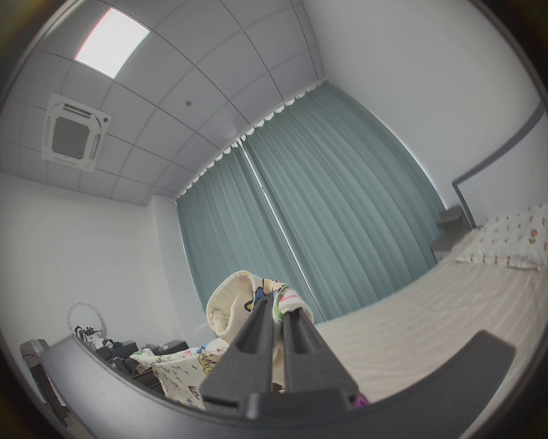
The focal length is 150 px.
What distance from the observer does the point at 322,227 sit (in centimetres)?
141.8

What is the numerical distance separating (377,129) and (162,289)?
3446mm

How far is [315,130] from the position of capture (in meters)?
1.571

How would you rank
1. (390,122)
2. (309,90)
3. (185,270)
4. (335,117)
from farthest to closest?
(185,270), (309,90), (335,117), (390,122)

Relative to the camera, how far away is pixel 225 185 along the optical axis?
2017 millimetres

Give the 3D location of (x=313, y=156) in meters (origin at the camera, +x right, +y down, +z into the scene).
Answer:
(0.443, -0.707, 1.543)

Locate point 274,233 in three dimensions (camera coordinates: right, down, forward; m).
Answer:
(0.009, 0.144, 1.616)

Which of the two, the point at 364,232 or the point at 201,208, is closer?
the point at 364,232

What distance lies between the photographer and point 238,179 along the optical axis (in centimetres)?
193.3

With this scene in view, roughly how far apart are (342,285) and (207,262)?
1770 mm

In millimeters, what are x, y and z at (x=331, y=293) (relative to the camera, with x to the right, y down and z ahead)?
(562, 714, 1284)

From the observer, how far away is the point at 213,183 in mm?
2146

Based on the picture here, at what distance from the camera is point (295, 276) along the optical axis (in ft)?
4.783

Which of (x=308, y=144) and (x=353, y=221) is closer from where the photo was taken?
(x=353, y=221)

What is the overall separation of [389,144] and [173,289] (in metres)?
3.234

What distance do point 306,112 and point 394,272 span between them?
2.098 metres

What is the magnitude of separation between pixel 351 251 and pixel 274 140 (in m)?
1.606

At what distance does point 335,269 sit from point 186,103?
2395 mm

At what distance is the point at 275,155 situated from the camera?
174.7 centimetres

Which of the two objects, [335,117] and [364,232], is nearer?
[364,232]

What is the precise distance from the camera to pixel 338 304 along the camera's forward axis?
4.060 feet

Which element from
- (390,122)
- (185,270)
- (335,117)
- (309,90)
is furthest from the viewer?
(185,270)

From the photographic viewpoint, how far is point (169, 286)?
168.3cm
